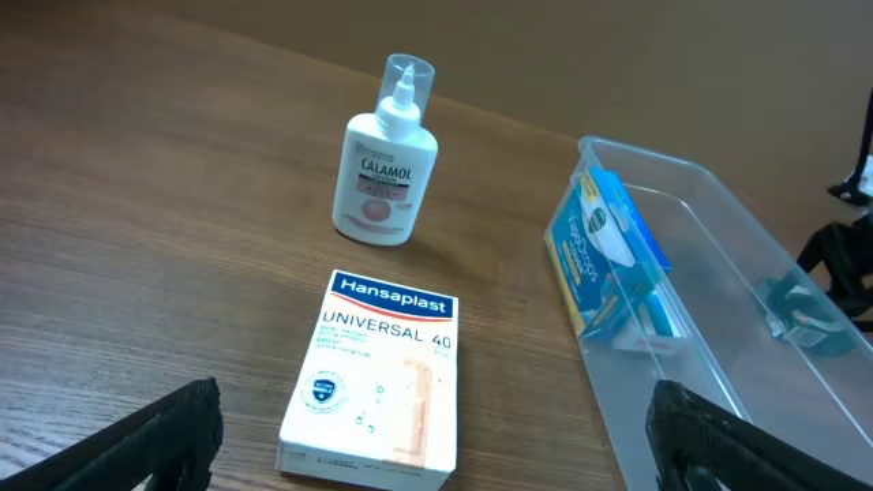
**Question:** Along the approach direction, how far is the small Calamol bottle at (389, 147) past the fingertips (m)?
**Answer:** Approx. 0.215 meters

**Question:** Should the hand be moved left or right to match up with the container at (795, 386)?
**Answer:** Right

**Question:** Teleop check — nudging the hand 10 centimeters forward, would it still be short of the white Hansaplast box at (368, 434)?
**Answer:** No

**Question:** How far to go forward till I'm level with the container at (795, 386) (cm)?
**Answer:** Approx. 14.6 centimeters

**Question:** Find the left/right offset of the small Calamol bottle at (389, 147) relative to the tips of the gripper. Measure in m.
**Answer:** Left: 0.031 meters

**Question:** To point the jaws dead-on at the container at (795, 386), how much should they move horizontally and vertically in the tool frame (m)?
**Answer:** Right: 0.234 meters, down: 0.135 meters

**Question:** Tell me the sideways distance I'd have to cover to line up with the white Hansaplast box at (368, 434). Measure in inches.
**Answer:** Left: 1.2 inches

